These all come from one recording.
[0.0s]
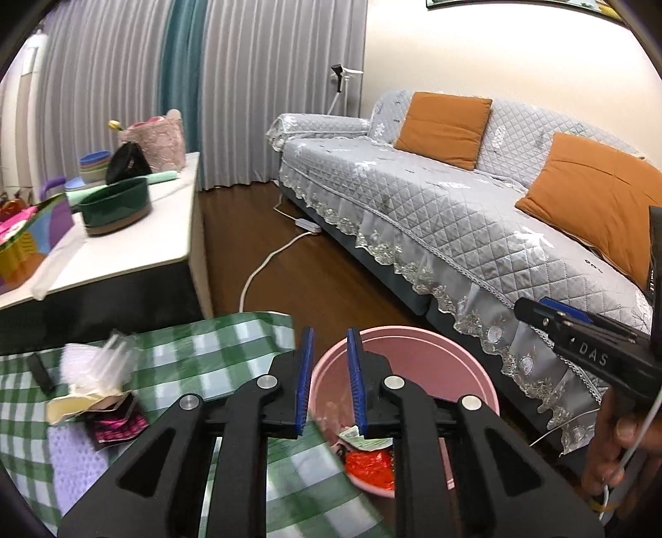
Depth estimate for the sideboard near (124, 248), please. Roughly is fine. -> Approximately 25cm
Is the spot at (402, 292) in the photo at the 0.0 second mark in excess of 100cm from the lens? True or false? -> False
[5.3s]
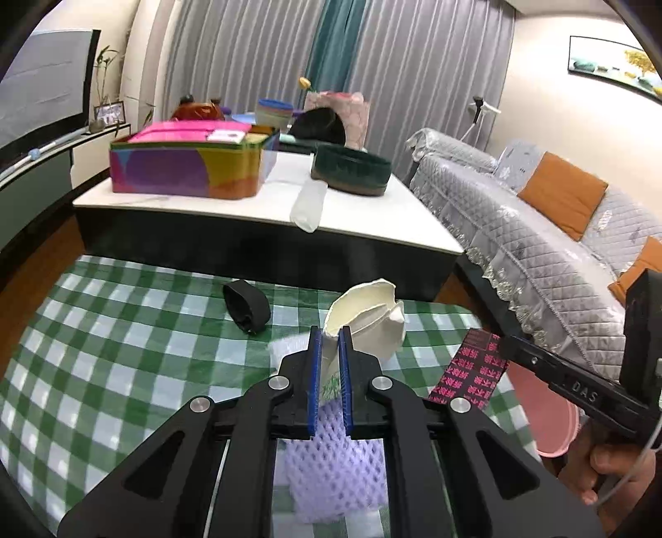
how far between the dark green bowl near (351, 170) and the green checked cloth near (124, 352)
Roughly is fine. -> Approximately 41cm
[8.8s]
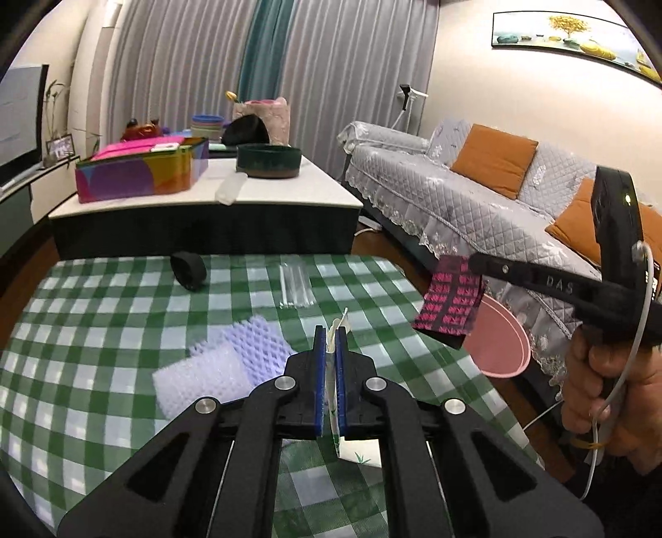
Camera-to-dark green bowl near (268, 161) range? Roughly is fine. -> Approximately 46cm
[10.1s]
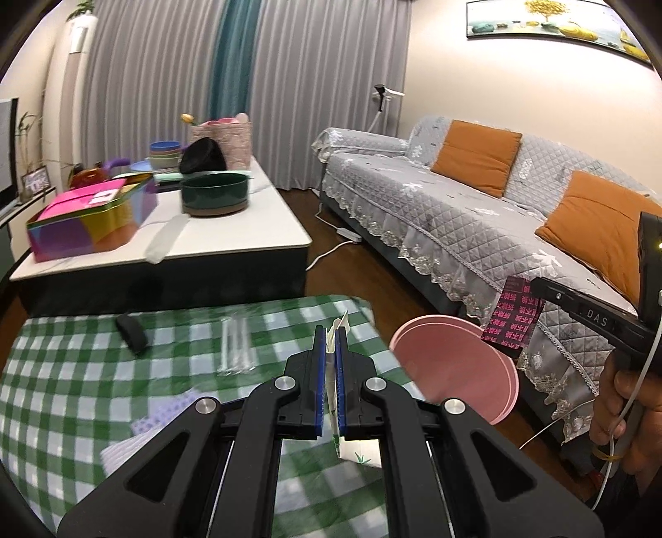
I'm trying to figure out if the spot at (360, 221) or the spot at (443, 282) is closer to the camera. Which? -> The spot at (443, 282)
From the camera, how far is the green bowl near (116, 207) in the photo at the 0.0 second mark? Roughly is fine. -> Approximately 28cm
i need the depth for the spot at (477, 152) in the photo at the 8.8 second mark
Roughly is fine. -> Approximately 127cm
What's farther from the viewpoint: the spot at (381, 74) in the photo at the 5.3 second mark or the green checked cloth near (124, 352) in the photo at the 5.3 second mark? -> The spot at (381, 74) in the photo at the 5.3 second mark
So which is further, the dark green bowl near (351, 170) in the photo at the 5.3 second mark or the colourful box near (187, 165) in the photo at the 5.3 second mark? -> The dark green bowl
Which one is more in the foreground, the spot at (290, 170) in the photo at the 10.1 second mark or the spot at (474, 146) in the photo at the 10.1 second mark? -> The spot at (474, 146) in the photo at the 10.1 second mark
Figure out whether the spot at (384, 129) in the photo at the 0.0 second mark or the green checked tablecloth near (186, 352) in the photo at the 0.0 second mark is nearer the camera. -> The green checked tablecloth near (186, 352) in the photo at the 0.0 second mark
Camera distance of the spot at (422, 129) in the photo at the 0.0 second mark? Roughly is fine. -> Approximately 115cm
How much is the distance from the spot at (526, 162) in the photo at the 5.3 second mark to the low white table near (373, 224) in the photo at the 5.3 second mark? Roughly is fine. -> Approximately 176cm
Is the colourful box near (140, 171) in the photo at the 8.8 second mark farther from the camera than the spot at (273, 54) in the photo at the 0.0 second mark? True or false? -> False
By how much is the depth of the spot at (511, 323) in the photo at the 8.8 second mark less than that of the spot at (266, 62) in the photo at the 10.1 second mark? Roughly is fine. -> 107cm
